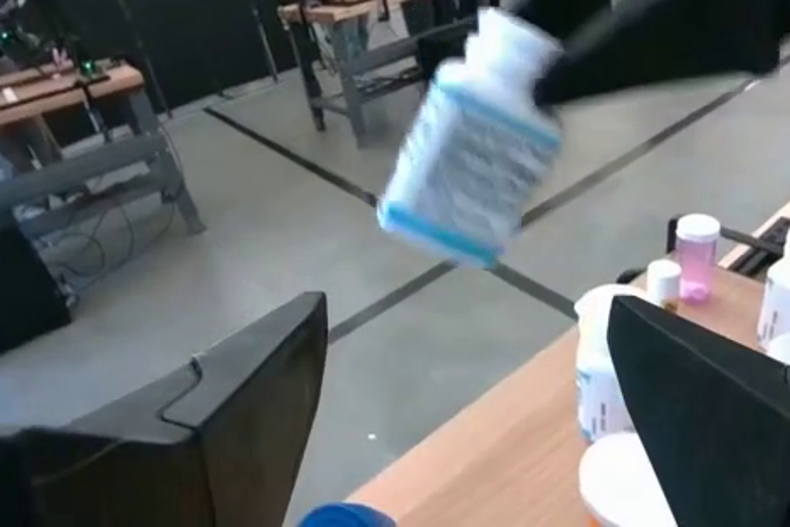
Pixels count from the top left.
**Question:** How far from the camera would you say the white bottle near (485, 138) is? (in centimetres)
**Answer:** 19.5

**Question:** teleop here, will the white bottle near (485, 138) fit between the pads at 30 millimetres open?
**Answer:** no

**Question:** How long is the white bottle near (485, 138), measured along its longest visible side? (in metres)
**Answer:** 0.087

